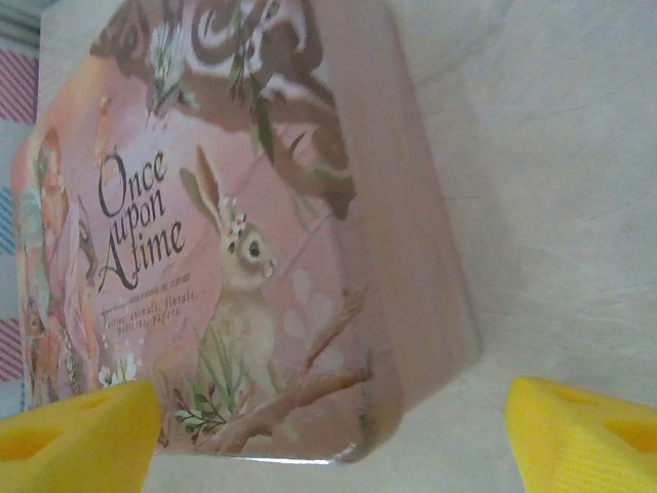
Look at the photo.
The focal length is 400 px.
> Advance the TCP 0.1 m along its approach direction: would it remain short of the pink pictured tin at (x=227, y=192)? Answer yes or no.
No.
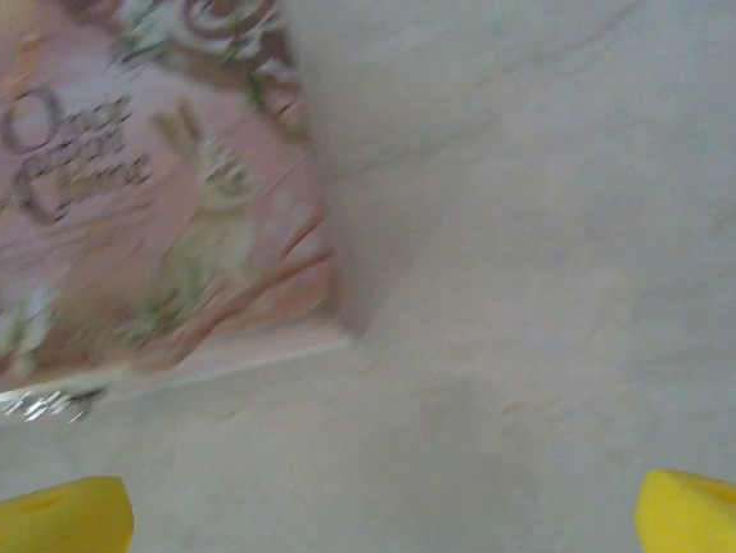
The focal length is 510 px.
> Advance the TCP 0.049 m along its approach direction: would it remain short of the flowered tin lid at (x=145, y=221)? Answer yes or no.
Yes.
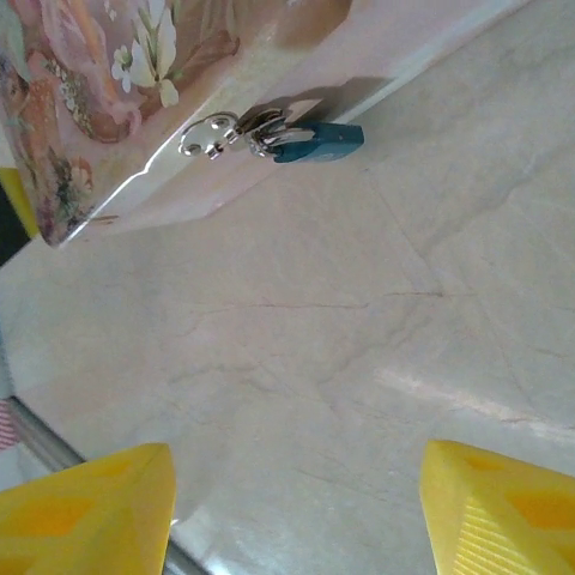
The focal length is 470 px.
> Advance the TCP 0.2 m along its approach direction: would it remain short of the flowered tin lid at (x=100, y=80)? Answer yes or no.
No.
